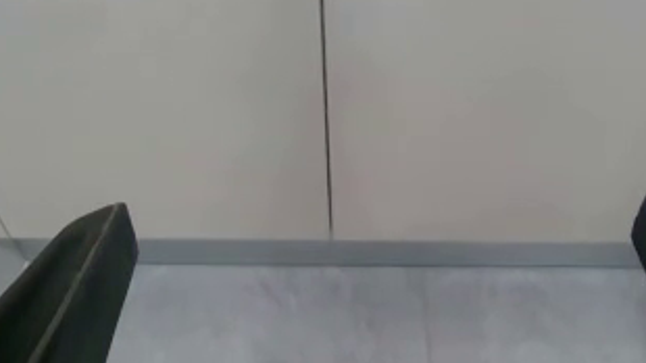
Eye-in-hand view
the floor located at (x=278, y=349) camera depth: 35.0 inches
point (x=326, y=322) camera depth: 36.1 inches
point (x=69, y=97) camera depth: 28.1 inches
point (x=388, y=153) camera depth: 29.9 inches
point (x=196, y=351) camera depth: 35.0 inches
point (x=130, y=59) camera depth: 26.8 inches
